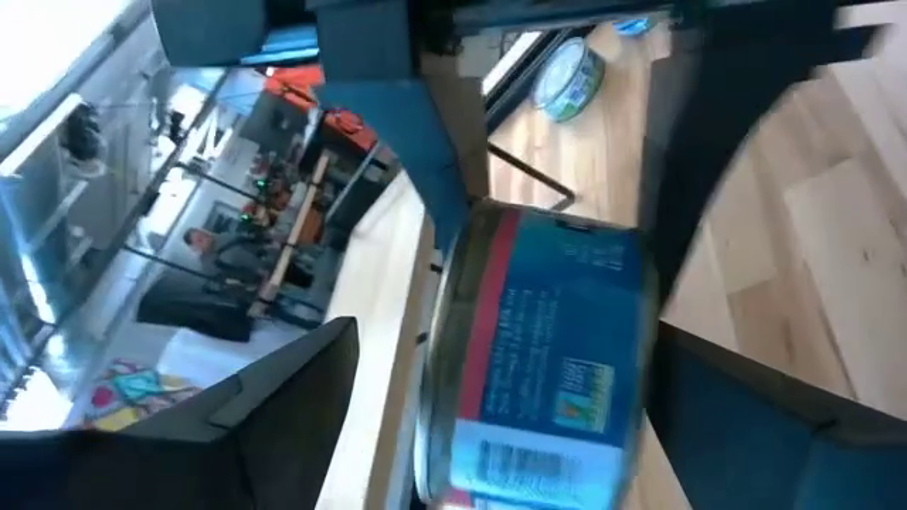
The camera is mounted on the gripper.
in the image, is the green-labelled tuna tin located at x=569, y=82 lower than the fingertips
no
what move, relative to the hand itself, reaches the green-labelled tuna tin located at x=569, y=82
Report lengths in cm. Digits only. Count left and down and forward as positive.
-10.4, -6.5, 41.0
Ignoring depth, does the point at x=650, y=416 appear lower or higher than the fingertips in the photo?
lower
